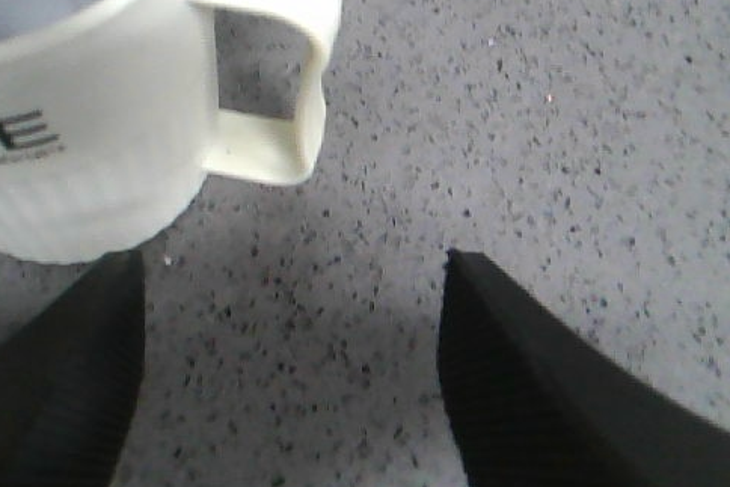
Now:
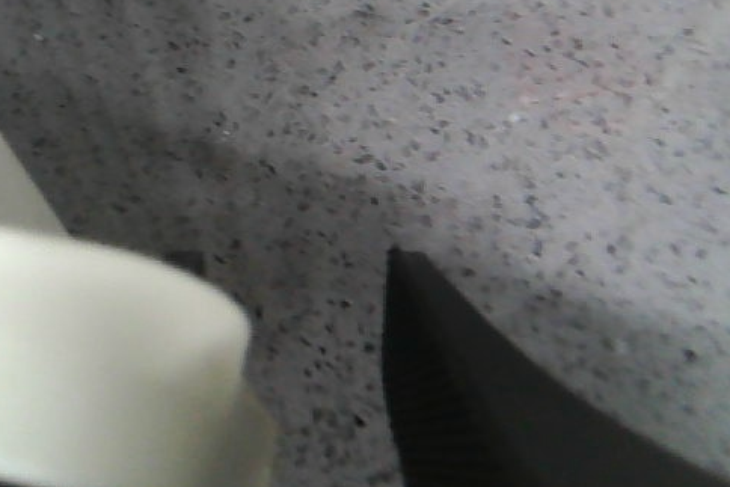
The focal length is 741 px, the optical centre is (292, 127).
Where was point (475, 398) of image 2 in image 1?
on the gripper
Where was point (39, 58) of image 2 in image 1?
out of view
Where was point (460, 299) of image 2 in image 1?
on the gripper
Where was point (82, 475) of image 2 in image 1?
on the gripper
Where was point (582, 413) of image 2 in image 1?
on the gripper
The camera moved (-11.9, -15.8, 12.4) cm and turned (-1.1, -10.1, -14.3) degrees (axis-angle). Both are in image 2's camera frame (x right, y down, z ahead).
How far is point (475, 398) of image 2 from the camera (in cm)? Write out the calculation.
In image 1: it moves with the camera, so can't triangulate
Depth ≈ 7.1 cm
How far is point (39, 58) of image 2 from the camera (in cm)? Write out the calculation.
In image 1: out of view, so can't triangulate
Depth ≈ 18.6 cm
